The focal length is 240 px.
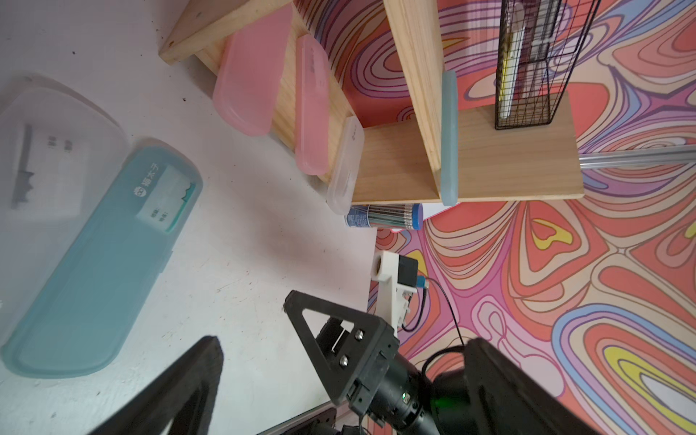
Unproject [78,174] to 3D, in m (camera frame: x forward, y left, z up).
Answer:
(0.221, 0.246, 0.034)

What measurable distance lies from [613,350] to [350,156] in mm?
763

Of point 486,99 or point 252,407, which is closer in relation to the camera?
point 252,407

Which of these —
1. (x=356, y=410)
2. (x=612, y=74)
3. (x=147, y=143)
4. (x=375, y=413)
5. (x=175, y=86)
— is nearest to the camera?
(x=356, y=410)

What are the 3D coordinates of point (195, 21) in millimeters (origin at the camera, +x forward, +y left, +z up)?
(269, 171, 200)

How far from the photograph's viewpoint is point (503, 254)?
75.5 cm

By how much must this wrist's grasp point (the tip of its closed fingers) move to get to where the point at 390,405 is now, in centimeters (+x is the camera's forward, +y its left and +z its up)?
(13.3, -3.9, -11.8)

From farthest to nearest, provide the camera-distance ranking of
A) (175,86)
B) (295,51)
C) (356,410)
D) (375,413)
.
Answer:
(295,51), (175,86), (375,413), (356,410)

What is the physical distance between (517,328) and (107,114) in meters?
0.920

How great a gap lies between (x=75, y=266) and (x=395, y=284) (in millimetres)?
304

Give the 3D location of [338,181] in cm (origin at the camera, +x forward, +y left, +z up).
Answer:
(49.2, 2.3, 6.2)

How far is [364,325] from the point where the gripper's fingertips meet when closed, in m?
0.120

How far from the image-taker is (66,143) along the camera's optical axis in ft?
0.694

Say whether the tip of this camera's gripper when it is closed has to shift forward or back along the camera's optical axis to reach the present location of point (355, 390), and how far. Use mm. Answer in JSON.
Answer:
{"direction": "forward", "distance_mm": 97}

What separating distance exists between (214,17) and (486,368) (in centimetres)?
33.6

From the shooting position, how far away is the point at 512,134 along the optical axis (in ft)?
1.491

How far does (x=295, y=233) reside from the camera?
500mm

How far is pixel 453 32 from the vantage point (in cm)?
51.2

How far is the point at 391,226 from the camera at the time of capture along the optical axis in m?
0.633

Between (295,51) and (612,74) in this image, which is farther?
(612,74)

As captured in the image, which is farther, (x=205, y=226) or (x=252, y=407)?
(x=252, y=407)

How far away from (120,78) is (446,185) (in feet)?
1.380

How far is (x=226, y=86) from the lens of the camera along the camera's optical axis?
0.275m

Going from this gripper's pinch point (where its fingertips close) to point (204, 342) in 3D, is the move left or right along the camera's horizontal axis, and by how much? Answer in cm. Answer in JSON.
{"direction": "left", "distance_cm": 5.3}

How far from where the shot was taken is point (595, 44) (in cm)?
48.9

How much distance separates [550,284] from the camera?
0.680 metres

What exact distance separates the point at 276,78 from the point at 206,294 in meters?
0.297
